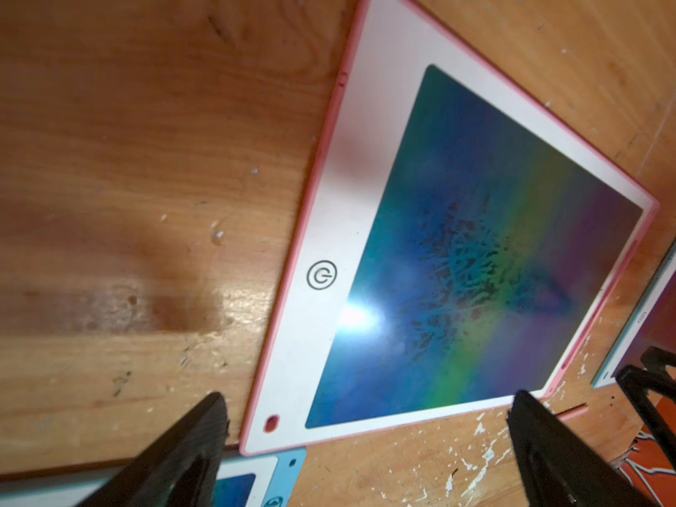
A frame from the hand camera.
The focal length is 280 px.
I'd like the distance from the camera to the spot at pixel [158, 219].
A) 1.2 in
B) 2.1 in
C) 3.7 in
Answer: C)
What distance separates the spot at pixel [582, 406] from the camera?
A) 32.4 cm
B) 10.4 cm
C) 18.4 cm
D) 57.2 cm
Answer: A)
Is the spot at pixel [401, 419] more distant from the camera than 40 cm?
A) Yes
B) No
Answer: B)
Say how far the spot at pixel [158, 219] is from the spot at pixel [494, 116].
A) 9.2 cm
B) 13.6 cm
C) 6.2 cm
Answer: B)
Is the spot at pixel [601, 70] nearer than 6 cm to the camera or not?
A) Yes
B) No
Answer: B)
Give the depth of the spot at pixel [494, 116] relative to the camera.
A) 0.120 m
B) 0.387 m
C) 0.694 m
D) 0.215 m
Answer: A)
